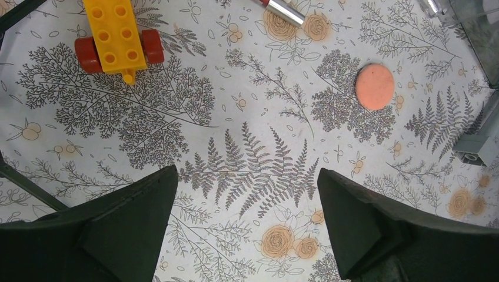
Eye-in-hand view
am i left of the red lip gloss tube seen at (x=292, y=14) yep
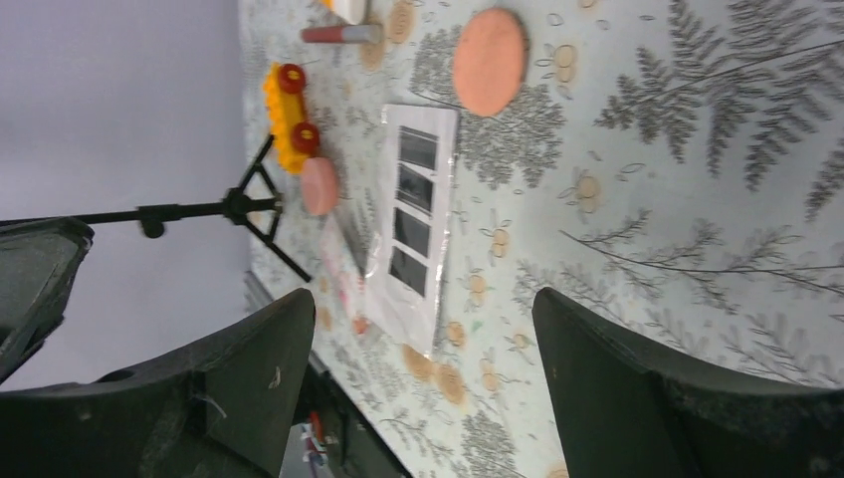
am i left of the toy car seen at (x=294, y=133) nope
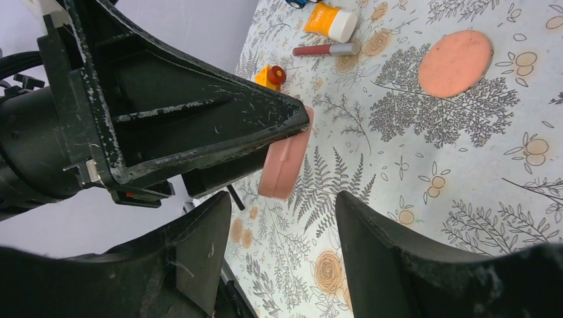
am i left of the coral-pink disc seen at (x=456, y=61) yep
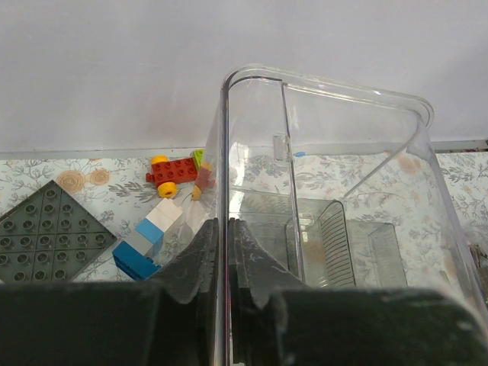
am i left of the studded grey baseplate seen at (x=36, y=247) nope
